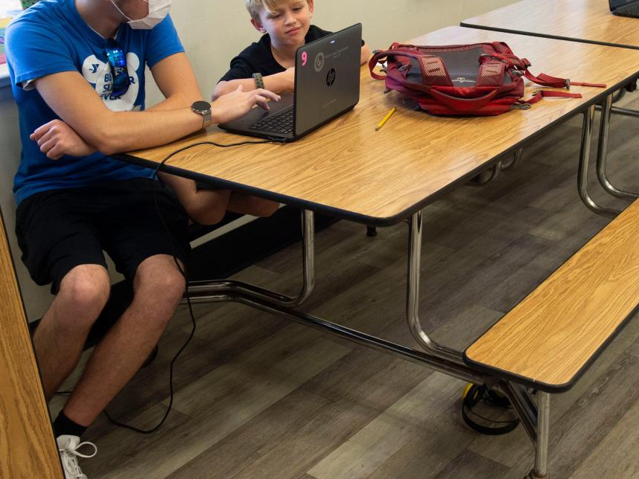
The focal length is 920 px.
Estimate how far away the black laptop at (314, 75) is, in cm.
214.8
